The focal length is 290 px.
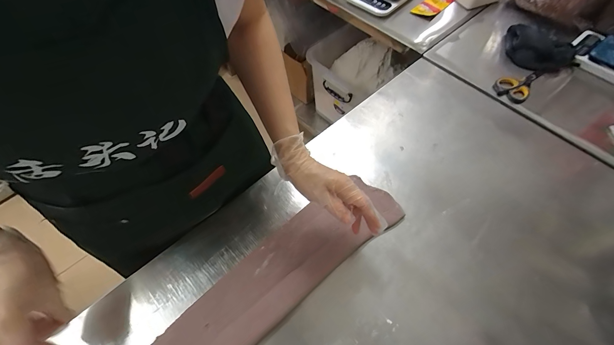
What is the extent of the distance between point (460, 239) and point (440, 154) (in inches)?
6.76

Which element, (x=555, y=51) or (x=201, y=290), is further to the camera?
(x=555, y=51)

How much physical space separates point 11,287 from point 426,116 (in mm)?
714

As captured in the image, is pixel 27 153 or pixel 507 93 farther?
pixel 507 93

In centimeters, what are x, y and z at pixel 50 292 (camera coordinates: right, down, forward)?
(-33.0, 15.4, 37.0)

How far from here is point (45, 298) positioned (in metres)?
0.363

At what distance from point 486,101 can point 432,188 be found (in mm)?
293

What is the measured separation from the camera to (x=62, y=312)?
0.379 metres

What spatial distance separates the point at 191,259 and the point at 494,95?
72.4 centimetres

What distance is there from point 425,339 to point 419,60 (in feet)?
2.064

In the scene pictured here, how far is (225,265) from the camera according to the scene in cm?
47.6

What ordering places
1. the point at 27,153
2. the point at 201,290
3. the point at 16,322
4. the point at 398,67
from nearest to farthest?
the point at 27,153
the point at 16,322
the point at 201,290
the point at 398,67

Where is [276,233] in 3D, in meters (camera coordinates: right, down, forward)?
(-0.053, 0.107, 0.501)

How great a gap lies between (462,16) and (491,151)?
0.502m

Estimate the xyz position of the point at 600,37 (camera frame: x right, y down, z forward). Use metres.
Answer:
(0.748, -0.345, 0.734)

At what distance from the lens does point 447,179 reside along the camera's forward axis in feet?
1.831

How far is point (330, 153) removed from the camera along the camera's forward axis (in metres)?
0.586

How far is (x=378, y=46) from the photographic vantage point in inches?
47.94

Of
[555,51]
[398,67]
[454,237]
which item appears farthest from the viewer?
[398,67]

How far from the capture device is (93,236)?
0.438 m

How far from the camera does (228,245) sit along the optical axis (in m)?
0.493

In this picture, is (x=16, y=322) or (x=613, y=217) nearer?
(x=16, y=322)

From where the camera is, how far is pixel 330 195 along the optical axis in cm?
38.8
